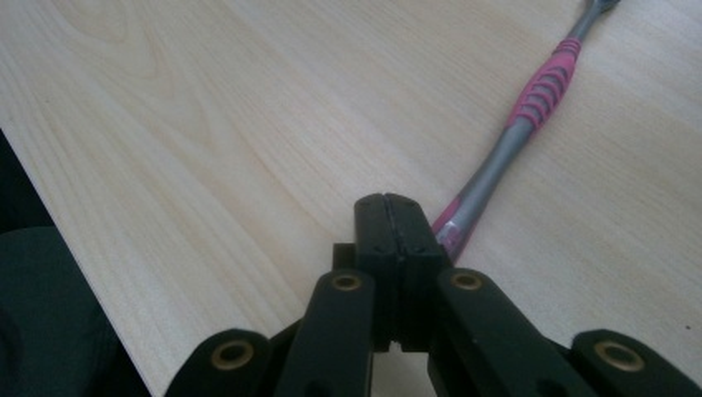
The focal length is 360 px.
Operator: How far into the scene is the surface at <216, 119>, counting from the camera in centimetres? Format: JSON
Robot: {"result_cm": 14.6}
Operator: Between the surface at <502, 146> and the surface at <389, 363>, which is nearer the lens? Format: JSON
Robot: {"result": "surface at <389, 363>"}
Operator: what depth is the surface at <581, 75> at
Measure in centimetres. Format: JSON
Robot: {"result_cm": 14.3}
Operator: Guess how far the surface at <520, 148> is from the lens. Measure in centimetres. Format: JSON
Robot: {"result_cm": 12.9}
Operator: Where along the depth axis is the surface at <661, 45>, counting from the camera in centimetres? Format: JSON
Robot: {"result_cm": 14.5}
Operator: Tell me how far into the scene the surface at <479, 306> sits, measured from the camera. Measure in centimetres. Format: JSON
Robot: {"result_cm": 6.3}
